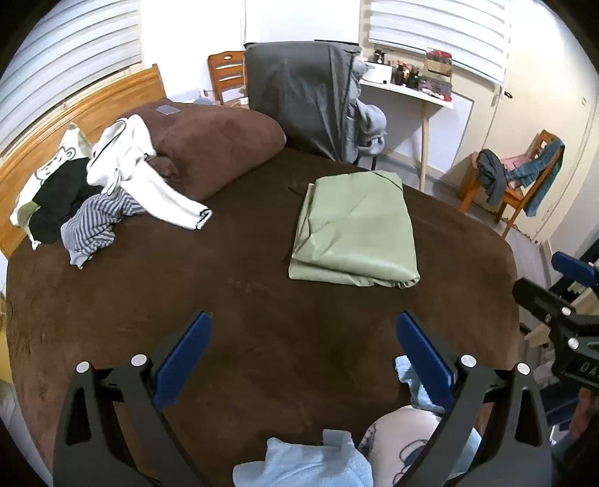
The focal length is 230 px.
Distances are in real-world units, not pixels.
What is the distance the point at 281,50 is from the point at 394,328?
84.5 centimetres

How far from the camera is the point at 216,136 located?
606mm

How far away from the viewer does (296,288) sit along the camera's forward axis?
1.535 ft

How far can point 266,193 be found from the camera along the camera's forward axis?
666 mm

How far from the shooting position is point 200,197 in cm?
60.7

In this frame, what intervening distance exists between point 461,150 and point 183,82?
2.07m

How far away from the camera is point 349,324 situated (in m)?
0.41

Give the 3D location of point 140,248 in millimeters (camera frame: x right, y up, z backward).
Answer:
(-457, -1, -538)

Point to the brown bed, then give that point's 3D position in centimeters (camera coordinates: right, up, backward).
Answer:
[243, 318], at (-11.1, -13.9, -42.4)

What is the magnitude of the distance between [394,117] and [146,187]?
5.407 ft

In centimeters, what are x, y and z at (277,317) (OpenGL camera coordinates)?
(-4.6, -13.4, -42.7)

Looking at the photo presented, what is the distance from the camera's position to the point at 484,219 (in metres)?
1.31

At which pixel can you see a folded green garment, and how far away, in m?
(356, 232), 0.476 m

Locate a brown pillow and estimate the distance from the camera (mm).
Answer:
[217, 150], 599 mm

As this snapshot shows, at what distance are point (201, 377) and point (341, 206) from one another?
0.48 metres

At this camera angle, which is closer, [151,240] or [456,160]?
[151,240]

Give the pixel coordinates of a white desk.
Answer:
[408,92]

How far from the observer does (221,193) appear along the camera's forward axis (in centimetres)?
67.8

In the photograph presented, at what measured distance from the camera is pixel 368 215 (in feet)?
1.73

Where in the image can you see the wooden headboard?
[75, 112]

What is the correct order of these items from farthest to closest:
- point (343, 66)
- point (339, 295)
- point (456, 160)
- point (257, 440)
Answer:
1. point (456, 160)
2. point (343, 66)
3. point (339, 295)
4. point (257, 440)
